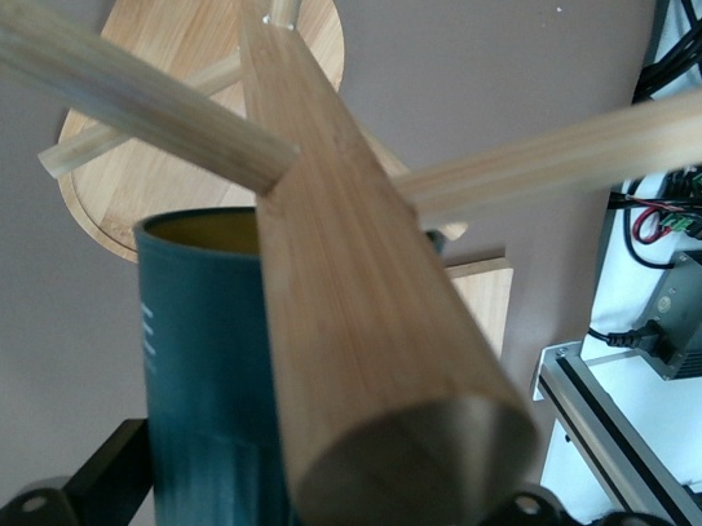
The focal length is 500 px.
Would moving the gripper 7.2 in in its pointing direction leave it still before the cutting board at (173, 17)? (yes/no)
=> no
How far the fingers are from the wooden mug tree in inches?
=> 5.2 in
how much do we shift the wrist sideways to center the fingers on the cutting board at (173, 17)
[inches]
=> left 2.9 in
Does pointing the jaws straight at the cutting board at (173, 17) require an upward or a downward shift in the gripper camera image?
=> up
